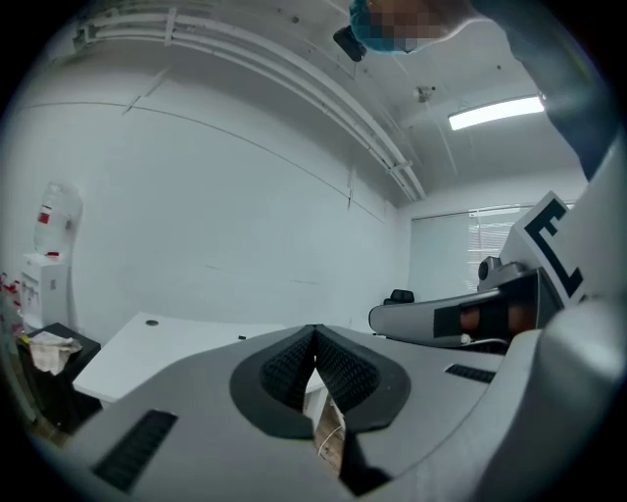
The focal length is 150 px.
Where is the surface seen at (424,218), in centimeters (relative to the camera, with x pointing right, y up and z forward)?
(190.8, 57.3, 215.1)

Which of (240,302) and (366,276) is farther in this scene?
(366,276)

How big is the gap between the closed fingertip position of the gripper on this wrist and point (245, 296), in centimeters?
110.1

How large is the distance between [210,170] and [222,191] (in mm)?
203

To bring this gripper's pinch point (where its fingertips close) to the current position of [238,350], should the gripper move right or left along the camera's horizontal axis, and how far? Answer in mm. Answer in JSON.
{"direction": "left", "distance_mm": 46}

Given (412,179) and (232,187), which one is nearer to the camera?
(232,187)

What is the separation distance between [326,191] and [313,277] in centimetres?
93.5

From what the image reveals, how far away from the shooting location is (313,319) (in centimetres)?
136.9

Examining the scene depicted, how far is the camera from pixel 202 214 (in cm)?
88.4

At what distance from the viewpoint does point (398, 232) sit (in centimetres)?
248.5

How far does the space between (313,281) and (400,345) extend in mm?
1361

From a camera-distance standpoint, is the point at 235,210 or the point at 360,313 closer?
the point at 235,210

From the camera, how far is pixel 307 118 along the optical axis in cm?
145.6

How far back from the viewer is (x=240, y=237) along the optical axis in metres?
1.043

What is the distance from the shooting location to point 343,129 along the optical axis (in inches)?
72.44

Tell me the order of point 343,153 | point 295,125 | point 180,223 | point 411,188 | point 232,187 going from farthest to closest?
1. point 411,188
2. point 343,153
3. point 295,125
4. point 232,187
5. point 180,223

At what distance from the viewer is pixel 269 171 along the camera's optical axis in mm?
1181

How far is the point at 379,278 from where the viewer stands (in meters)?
2.093

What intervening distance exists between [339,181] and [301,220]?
770 millimetres

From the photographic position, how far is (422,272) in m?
2.027

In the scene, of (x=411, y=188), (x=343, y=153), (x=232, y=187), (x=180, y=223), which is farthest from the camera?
(x=411, y=188)

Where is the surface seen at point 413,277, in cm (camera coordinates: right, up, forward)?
(163.8, -42.9, 211.6)

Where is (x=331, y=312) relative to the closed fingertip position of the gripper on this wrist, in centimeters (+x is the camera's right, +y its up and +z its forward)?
(19.0, -59.4, 139.5)

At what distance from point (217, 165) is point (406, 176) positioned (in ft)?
8.079

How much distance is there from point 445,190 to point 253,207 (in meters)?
2.914

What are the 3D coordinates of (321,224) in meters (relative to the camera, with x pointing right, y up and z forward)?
(0.091, 0.283, 1.499)

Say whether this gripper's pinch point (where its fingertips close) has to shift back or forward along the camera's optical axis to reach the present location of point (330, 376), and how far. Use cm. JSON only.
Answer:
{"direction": "back", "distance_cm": 2.6}
